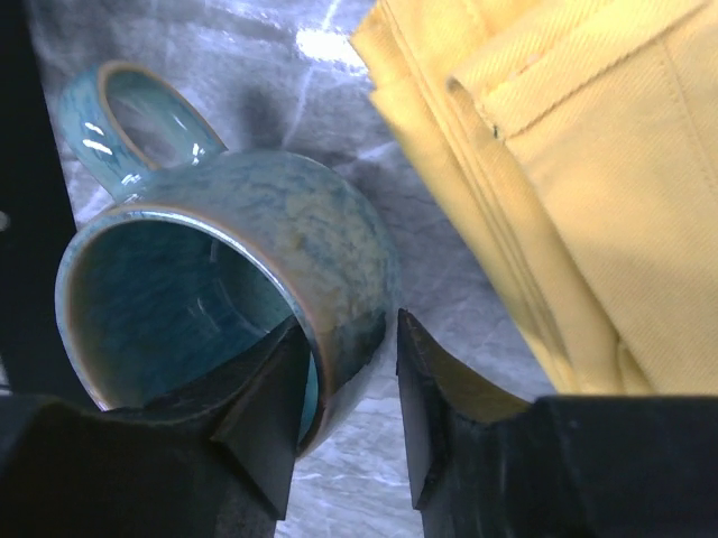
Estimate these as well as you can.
<question>Which vertical edge of the picture, left or right, is furthest from the handle? Answer in JSON.</question>
<answer>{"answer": "right"}</answer>
<question>Should a person facing the camera turn left to look at the yellow cloth at (554, 122)? Answer in JSON.</question>
<answer>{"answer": "yes"}</answer>
